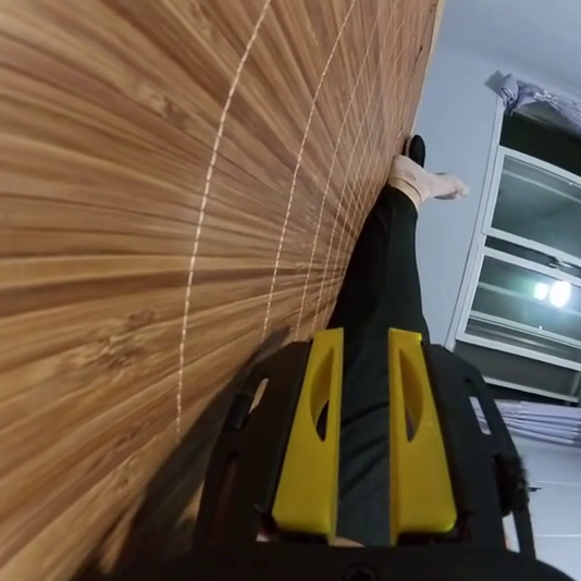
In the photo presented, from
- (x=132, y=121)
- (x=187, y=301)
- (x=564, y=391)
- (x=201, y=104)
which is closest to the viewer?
(x=132, y=121)

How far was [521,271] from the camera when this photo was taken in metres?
2.62

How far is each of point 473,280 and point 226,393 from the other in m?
3.12

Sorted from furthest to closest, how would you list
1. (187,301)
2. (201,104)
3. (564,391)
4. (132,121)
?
(564,391) → (187,301) → (201,104) → (132,121)

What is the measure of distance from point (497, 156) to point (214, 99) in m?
3.54

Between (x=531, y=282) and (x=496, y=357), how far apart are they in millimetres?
897

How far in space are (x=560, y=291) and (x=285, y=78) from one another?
359.6 cm

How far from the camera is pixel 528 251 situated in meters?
2.63

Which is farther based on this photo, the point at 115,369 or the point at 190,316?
the point at 190,316

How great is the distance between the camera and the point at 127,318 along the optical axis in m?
0.11

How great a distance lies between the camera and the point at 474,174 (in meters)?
2.58

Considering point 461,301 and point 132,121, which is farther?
point 461,301

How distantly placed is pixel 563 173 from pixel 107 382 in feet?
13.10

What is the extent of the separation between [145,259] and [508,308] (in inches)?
133.49

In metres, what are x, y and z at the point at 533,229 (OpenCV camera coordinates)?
(2.527, -0.769, 2.594)

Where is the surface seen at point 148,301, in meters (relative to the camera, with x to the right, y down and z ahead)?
(-0.056, 0.003, 0.116)

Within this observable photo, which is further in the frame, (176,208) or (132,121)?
(176,208)

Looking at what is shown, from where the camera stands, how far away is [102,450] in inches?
3.77

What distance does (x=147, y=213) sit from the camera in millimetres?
104

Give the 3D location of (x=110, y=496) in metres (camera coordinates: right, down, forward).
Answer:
(-0.079, 0.078, 0.098)

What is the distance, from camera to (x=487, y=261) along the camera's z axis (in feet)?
9.01

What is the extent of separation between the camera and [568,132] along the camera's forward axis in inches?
90.56

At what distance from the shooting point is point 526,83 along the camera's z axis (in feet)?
7.15
